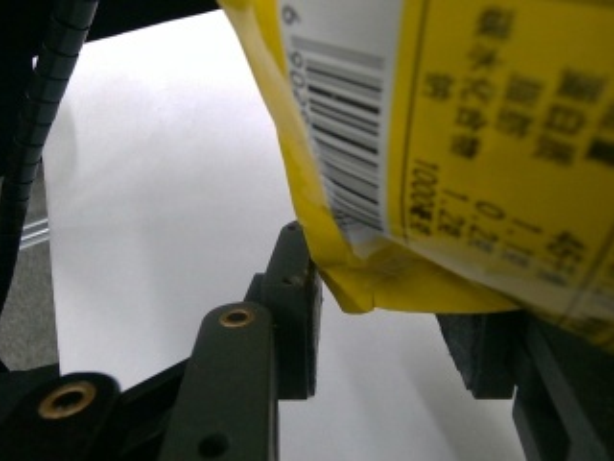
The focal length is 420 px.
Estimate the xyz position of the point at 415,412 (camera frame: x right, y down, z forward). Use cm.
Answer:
(3.8, 6.3, 14.1)

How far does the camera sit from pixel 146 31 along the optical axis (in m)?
0.347

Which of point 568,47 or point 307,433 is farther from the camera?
point 307,433

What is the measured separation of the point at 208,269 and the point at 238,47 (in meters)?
0.197

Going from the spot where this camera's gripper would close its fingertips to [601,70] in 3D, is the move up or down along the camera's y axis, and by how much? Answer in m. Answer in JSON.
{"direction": "up", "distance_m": 0.020}

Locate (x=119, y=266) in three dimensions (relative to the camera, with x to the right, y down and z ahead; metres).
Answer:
(-0.085, 0.016, 0.200)

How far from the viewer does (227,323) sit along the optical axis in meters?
0.070

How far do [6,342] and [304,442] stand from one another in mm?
1131

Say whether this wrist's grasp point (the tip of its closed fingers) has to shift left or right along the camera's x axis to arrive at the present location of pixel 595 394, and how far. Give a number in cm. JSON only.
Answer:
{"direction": "right", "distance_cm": 2.0}

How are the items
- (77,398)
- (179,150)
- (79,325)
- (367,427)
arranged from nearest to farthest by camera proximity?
(77,398) < (367,427) < (79,325) < (179,150)

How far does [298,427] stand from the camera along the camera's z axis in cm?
14.4

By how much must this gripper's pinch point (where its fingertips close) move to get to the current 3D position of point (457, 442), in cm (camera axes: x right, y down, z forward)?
(3.1, 6.4, 2.2)

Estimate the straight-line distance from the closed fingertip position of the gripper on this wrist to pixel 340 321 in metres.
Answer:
0.063

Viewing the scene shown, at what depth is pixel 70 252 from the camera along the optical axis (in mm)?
209

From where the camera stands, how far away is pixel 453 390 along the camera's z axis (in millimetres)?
143

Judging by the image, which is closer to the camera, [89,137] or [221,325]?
[221,325]

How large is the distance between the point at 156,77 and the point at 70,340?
0.639ft

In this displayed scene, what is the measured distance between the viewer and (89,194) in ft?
0.767

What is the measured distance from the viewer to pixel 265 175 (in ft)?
0.742

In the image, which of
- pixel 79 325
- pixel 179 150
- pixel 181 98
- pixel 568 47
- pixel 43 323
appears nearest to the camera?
pixel 568 47

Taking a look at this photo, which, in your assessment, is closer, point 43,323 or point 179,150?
point 179,150

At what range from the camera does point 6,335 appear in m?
1.032

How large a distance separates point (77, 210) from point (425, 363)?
0.619 feet

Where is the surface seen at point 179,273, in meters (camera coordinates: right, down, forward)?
(-0.057, 0.019, 0.193)

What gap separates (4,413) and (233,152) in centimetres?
16.9

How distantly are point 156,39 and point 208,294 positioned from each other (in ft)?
0.810

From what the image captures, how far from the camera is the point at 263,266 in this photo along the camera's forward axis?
18.9 cm
